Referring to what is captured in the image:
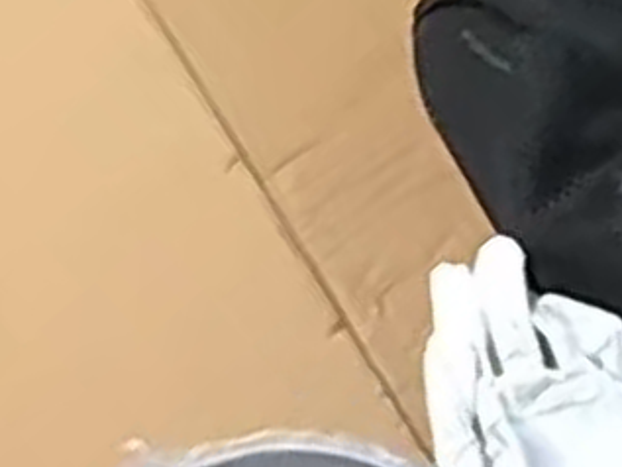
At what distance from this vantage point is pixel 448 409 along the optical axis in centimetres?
54.3

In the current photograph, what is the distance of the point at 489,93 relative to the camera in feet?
1.941

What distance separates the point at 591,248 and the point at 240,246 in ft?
0.465

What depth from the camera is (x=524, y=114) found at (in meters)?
0.579

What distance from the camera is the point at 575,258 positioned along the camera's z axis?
539 millimetres

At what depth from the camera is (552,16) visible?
0.548 metres

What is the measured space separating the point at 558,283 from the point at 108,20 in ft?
0.799

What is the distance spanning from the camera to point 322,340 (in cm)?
55.3

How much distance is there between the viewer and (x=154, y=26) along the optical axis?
0.636 meters

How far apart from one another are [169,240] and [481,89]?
5.68 inches

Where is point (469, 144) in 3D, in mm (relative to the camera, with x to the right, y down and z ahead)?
(66, -37, 591)

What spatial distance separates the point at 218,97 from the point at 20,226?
102 mm

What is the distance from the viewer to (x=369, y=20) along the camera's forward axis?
668mm

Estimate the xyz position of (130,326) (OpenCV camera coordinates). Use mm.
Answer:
(-72, 37, 579)

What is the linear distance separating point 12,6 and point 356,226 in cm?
20.0

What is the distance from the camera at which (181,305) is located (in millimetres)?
576

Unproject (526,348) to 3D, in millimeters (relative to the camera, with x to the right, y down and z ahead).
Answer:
(83, 44, 544)

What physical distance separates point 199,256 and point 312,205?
5.8 cm
